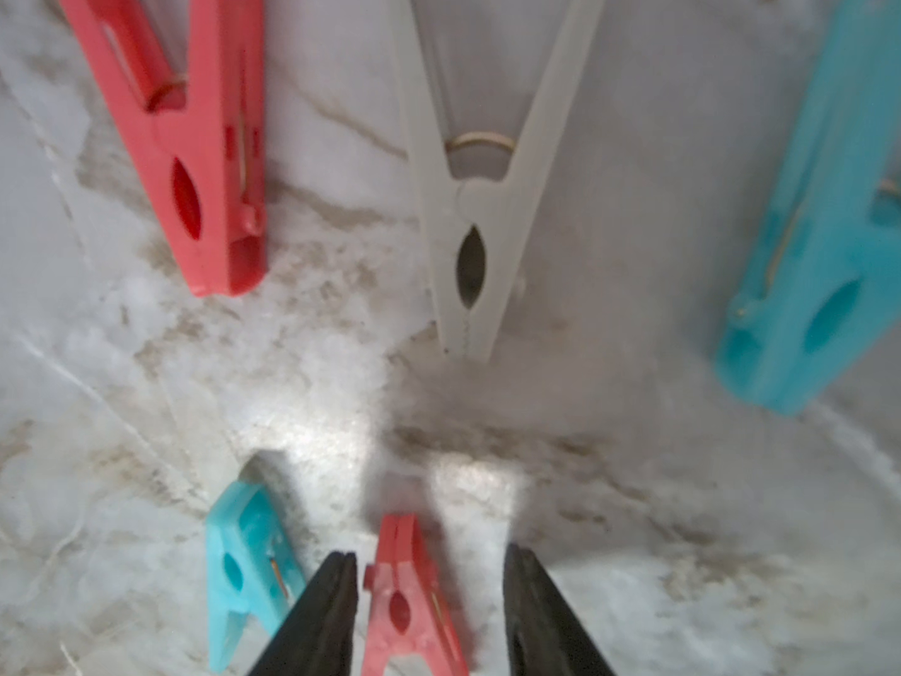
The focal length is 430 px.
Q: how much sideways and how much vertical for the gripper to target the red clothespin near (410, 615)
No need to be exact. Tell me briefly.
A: About 1 cm left and 1 cm down.
